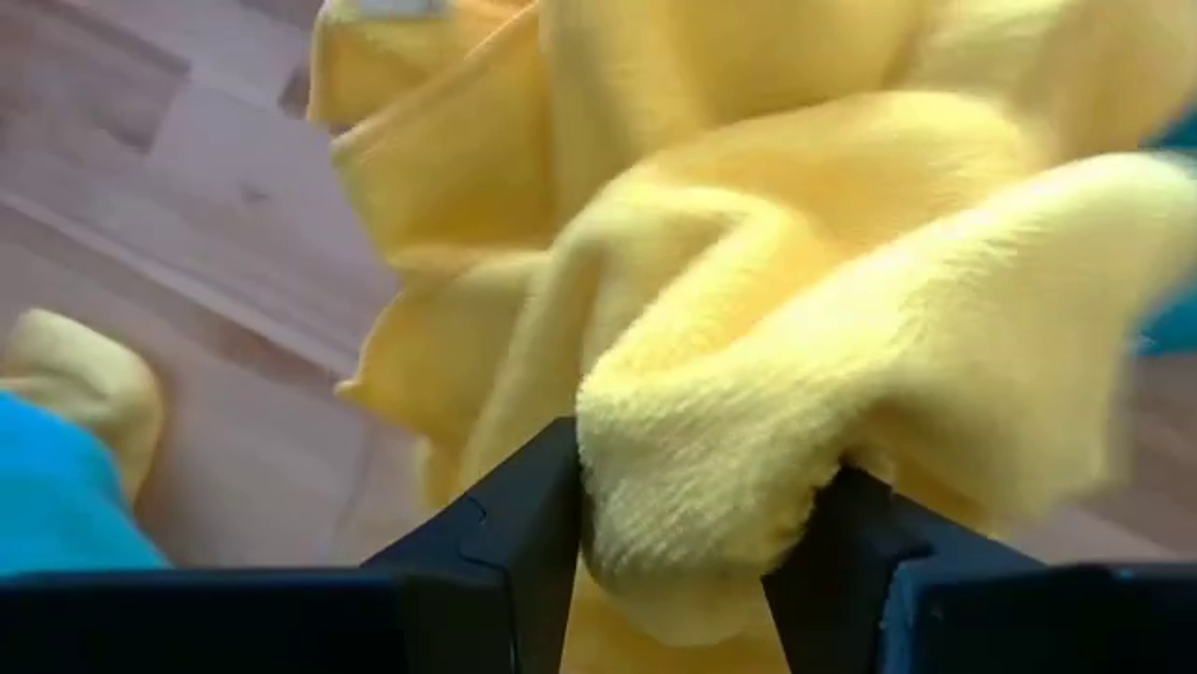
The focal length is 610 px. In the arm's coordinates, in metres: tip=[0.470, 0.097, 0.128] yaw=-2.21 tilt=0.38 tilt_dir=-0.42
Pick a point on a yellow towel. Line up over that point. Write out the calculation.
Yellow towel: pixel (68, 367)
Spot straight below the gripper: (665, 442)
Error right in the picture ≈ -0.232 m
Error up in the picture ≈ 0.008 m
Picture right, in the arm's axes = (cos(yaw), sin(yaw)) = (cos(-2.21), sin(-2.21)) = (-0.597, -0.803)
Picture up, in the arm's axes = (-sin(yaw), cos(yaw)) = (0.803, -0.597)
Move = error right × picture right + error up × picture up = -0.232 × (-0.597, -0.803) + 0.008 × (0.803, -0.597) = (0.145, 0.182) m
Goal = tip + move = (0.470, 0.097) + (0.145, 0.182) = (0.615, 0.279) m
Distance to move = √(0.145² + 0.182²) = 0.233 m
Lined up already (within 0.02 m)? 0.233 ≥ 0.02, so no
